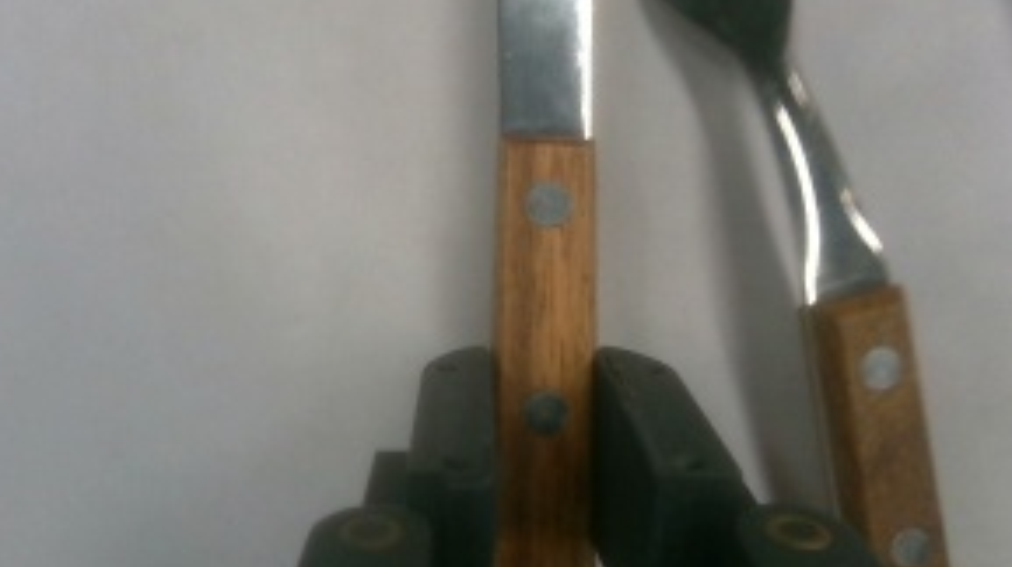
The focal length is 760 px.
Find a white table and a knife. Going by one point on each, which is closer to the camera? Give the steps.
White table: pixel (85, 201), depth ≈ 11.6 cm
Knife: pixel (541, 288), depth ≈ 9.1 cm
Comparison: 9.1 < 11.6
Answer: knife
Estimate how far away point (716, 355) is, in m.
0.124
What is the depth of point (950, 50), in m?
0.129
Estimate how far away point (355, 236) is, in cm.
12.0
